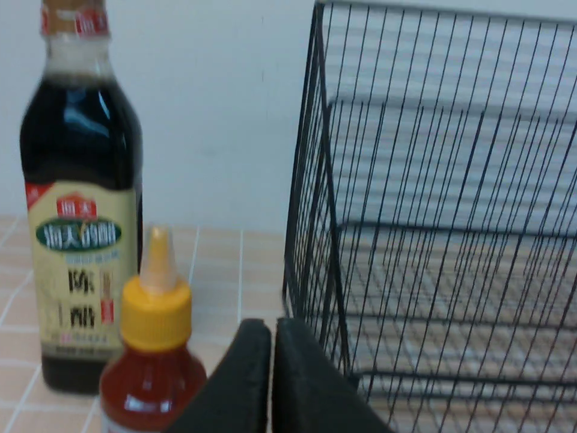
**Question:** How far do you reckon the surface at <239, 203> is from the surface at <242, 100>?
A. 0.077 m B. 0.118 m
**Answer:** B.

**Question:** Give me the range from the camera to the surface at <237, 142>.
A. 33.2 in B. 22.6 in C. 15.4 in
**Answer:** B.

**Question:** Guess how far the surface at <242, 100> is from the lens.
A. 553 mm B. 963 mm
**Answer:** A.

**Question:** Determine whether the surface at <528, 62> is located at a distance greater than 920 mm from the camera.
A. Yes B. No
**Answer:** B.

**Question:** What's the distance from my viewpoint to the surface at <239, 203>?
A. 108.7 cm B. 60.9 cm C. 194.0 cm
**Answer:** B.

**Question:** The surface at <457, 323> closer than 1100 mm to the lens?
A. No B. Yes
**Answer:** B.

